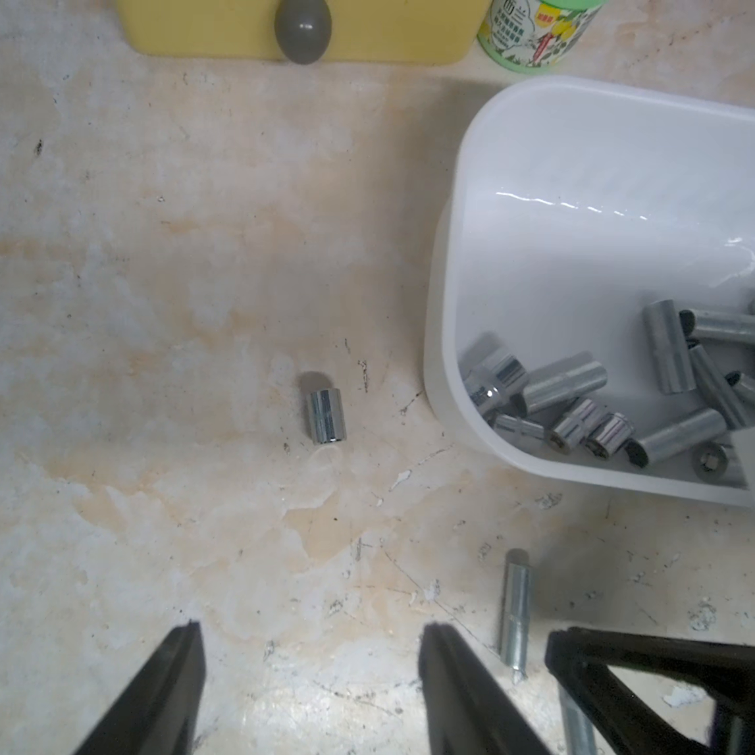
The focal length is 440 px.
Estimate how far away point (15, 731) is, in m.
0.21
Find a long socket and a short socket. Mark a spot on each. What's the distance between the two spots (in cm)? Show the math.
Long socket: pixel (702, 426), depth ≈ 23.3 cm
Short socket: pixel (614, 432), depth ≈ 23.0 cm
Gap in the image plane ≈ 4.9 cm
Depth gap = 23.3 - 23.0 = 0.3 cm
Distance = √(gap in the image plane² + depth gap²) = √(4.9² + 0.3²) = 4.9 cm
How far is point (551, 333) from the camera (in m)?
0.24
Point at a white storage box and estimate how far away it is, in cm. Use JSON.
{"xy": [627, 199], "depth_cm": 25.0}
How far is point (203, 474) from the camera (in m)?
0.23
